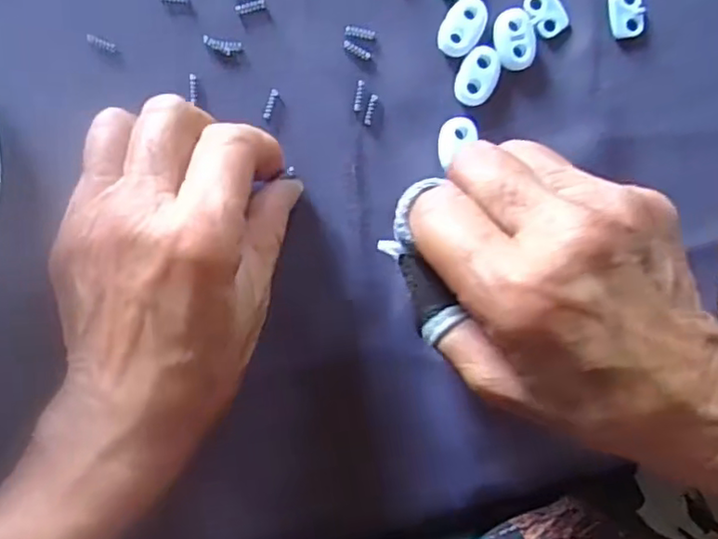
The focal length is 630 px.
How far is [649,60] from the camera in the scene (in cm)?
26.5

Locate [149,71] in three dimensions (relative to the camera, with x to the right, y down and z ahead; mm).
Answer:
(-84, -78, 246)

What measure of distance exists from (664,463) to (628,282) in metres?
0.057

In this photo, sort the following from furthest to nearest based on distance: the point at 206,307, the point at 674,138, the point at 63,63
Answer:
the point at 674,138
the point at 63,63
the point at 206,307

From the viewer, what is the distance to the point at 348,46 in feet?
0.831

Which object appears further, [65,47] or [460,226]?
[65,47]

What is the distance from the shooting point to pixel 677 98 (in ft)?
0.871

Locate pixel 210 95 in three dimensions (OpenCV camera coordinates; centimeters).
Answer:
(-6.0, -6.9, 24.9)

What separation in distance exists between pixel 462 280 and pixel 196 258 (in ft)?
0.259

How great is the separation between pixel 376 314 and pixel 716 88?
0.532ft

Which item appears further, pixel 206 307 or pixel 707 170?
pixel 707 170

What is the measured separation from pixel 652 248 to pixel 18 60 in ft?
0.777

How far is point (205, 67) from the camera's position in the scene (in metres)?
0.248

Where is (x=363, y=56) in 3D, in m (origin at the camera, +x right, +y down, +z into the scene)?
(0.001, -0.084, 0.254)

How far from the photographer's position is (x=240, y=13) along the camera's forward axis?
0.818 ft

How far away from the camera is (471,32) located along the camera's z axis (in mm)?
254

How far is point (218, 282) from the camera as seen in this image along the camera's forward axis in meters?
0.186

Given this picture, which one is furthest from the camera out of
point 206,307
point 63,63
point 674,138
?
point 674,138

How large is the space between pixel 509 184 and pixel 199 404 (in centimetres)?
11.9

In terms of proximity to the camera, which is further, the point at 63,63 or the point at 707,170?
the point at 707,170

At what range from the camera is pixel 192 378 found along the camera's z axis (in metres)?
0.192

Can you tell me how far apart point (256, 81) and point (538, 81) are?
0.113 m

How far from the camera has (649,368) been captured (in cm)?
18.3
